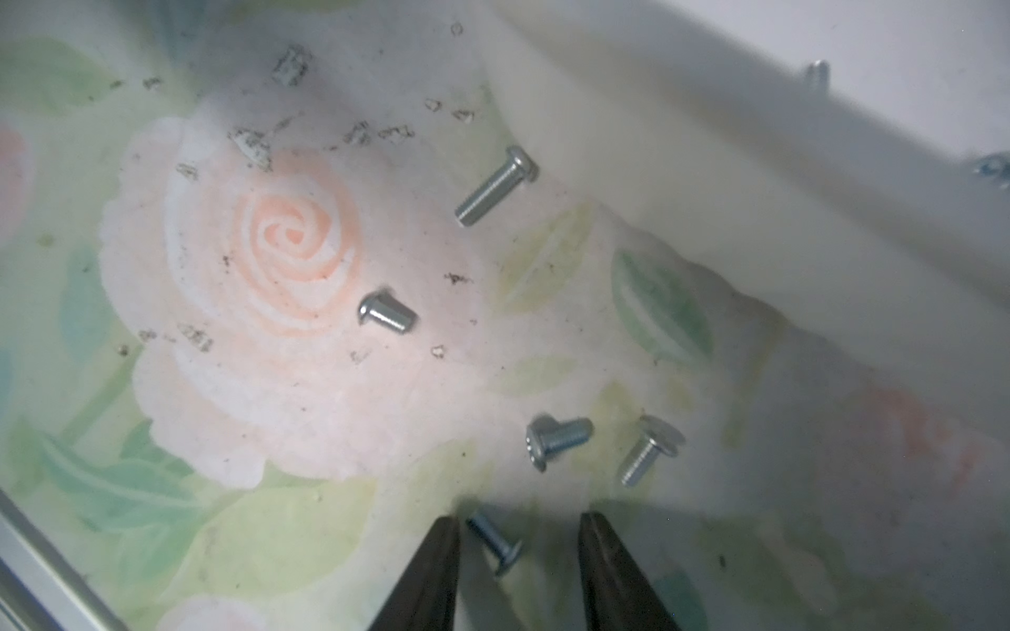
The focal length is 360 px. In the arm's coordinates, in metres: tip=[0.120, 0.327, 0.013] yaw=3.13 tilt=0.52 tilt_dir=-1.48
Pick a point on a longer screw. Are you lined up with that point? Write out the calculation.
Longer screw: pixel (521, 169)
Where the gripper would land: (511, 522)
Gap right in the picture ≈ 0.003 m
Gap up in the picture ≈ 0.092 m
Picture right, in the arm's axes = (cos(yaw), sin(yaw)) = (cos(3.13), sin(3.13)) = (-1.000, 0.012)
Picture up, in the arm's axes = (-sin(yaw), cos(yaw)) = (-0.012, -1.000)
Move = gap right * picture right + gap up * picture up = 0.003 * (-1.000, 0.012) + 0.092 * (-0.012, -1.000) = (-0.004, -0.092) m
Goal = tip + move = (0.120, 0.327) + (-0.004, -0.092) = (0.116, 0.235) m
Length of the move = sqrt((-0.004)^2 + (-0.092)^2) = 0.092 m
Lined up (within 0.02 m)? 0.092 >= 0.02, so no
